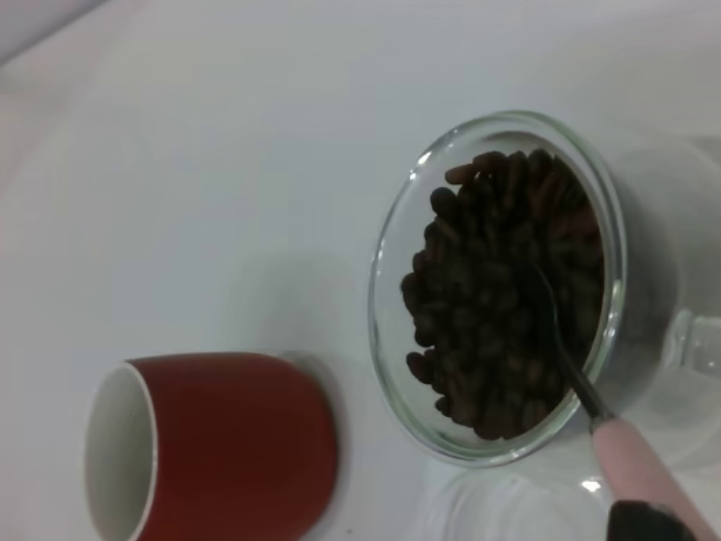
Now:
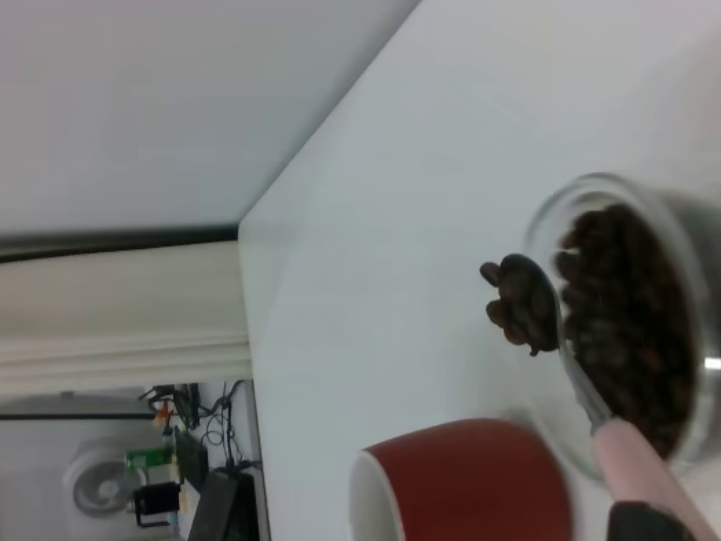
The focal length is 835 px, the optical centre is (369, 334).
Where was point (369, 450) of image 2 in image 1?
[134, 363]
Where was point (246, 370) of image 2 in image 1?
out of view
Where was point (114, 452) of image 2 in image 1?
out of view
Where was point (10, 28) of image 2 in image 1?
out of view
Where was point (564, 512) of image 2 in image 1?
[331, 469]
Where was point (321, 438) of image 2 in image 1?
[46, 337]
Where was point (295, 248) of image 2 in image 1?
[63, 116]
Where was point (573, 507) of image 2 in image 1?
[339, 464]
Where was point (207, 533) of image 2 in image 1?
out of view
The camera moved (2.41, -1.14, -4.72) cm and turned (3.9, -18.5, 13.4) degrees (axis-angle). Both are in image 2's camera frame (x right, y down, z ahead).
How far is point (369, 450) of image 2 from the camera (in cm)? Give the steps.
Match in image 1: (134, 363)
Lens distortion: small
Corrected for the turn = (134, 363) rotated by (-3.9, 18.5, -13.4) degrees = (426, 439)
Disparity in x = 426 - 369 = 57 px
Pixels from centre = 426 - 369 = 57 px
Depth = (focal length * move right - pixels from centre * move ahead) / disparity = (835 * 2.41 - 57 * (-4.72)) / 57 = (2012.35 - (-269.04)) / 57 = 2281.39 / 57 = 40.0 cm
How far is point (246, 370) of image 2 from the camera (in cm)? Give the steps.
Match in image 1: out of view, so can't triangulate
Depth: about 105.9 cm
